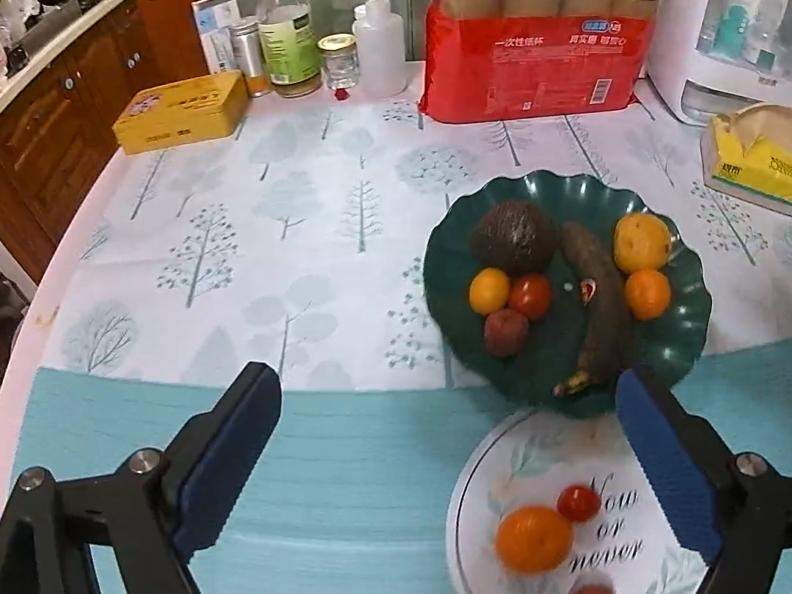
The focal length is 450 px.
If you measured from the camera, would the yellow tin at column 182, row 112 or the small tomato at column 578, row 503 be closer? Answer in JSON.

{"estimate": "small tomato"}

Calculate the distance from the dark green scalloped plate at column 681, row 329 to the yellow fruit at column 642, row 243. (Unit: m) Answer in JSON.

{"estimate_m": 0.077}

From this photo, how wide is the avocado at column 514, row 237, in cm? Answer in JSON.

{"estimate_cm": 6.5}

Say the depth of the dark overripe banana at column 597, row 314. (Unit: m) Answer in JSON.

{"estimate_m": 0.313}

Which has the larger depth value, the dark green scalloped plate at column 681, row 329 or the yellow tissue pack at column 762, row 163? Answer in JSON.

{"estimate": "yellow tissue pack"}

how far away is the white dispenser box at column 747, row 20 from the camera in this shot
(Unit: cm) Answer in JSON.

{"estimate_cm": 46.5}

